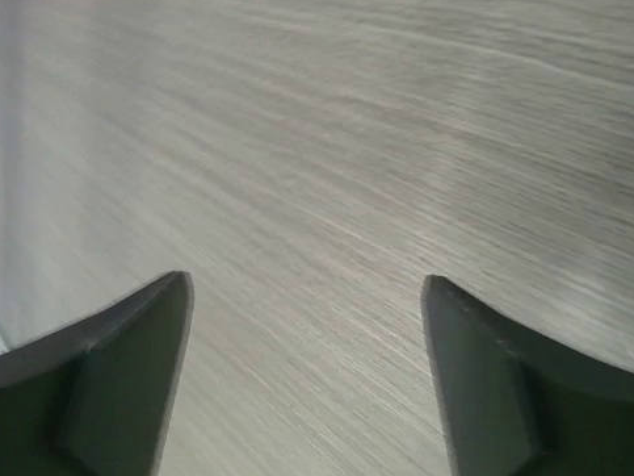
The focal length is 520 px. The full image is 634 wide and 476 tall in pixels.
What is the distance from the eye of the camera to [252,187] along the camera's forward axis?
1.012ft

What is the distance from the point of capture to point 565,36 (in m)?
0.180

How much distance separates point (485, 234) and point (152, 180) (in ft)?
0.874

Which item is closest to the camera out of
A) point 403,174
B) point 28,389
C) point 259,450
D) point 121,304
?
point 28,389

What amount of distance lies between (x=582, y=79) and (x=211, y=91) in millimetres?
220

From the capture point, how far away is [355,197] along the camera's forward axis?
256mm

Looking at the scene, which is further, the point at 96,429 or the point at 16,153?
the point at 16,153

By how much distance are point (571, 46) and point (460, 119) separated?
4.8 cm

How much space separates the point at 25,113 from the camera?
22.20 inches

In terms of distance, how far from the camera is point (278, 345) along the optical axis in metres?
0.310

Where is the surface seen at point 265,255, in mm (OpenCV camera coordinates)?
(-31, 10, 309)

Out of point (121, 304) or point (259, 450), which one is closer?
point (121, 304)

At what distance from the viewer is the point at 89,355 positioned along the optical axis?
0.281ft

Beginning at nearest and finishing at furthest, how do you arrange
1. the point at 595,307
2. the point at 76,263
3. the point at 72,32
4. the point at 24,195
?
the point at 595,307
the point at 72,32
the point at 76,263
the point at 24,195

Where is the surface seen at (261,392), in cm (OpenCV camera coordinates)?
(-3.5, 9.7, 32.7)

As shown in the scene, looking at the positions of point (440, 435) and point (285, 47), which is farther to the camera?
point (285, 47)

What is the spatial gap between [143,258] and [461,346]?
34.4 centimetres

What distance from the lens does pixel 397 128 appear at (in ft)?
0.765

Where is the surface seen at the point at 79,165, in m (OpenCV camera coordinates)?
(-0.224, -0.069, 0.479)

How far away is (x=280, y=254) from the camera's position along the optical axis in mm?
299

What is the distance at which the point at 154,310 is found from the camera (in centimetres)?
11.8

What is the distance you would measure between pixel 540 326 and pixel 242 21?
22.8 cm

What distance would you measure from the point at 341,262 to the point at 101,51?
0.298 meters
